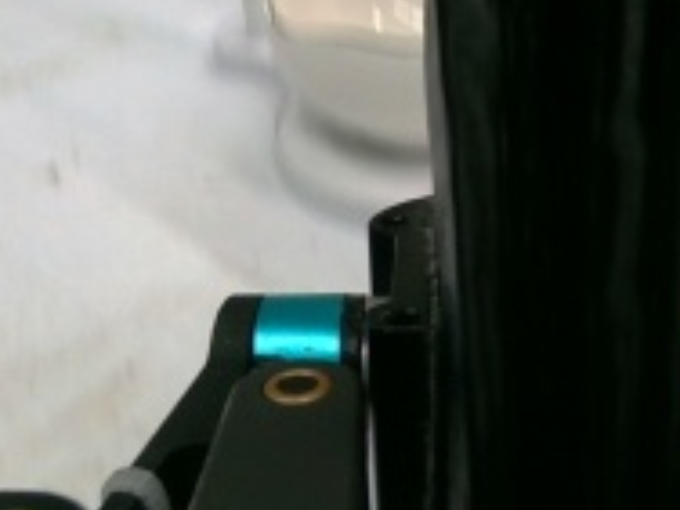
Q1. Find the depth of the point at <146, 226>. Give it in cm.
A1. Roughly 32.8cm.

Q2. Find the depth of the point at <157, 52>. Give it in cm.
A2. Roughly 48.1cm.

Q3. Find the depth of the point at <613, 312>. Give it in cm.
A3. Roughly 6.1cm.

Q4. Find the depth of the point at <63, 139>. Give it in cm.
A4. Roughly 39.8cm.

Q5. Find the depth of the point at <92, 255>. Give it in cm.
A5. Roughly 31.4cm.

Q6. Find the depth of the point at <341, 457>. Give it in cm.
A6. Roughly 6.6cm.

